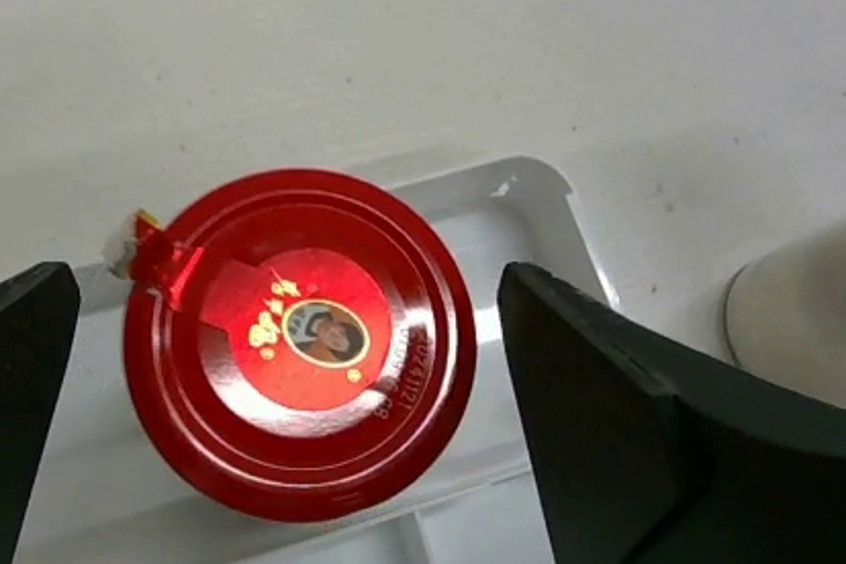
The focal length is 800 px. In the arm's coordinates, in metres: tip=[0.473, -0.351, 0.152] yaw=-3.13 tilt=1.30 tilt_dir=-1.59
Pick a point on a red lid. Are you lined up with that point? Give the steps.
Red lid: pixel (301, 342)
Going straight down, the gripper lands at: (284, 282)
Gap right in the image: about 0.003 m
Gap up in the image: about -0.012 m
Image right, in the arm's axes = (cos(yaw), sin(yaw)) = (cos(-3.13), sin(-3.13)) = (-1.000, -0.012)
Image up, in the arm's axes = (-sin(yaw), cos(yaw)) = (0.012, -1.000)
Move = gap right * image right + gap up * image up = 0.003 * (-1.000, -0.012) + (-0.012) * (0.012, -1.000) = (-0.003, 0.012) m
Target = tip + move = (0.473, -0.351) + (-0.003, 0.012) = (0.470, -0.339) m
Distance to move = sqrt((-0.003)^2 + 0.012^2) = 0.012 m
Lined up (within 0.02 m)? 0.012 < 0.02, so yes
